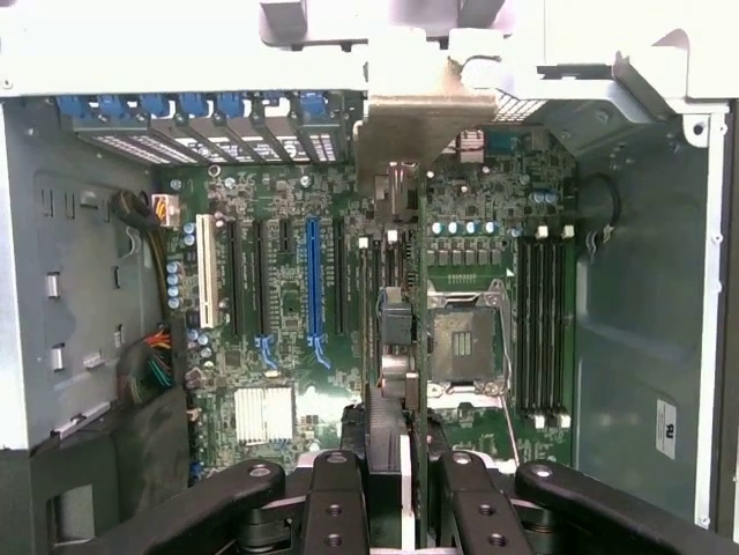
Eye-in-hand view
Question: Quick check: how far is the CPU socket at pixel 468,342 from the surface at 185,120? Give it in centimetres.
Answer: Around 25.2 centimetres.

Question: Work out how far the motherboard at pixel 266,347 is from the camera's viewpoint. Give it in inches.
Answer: The depth is 13.7 inches.

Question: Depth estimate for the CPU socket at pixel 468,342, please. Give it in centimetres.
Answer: That's 36.0 centimetres.

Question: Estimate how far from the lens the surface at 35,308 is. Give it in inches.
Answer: 8.8 inches from the camera.

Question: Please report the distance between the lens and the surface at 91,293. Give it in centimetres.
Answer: It's roughly 27.0 centimetres from the lens.

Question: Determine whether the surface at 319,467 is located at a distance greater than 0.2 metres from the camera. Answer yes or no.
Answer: no

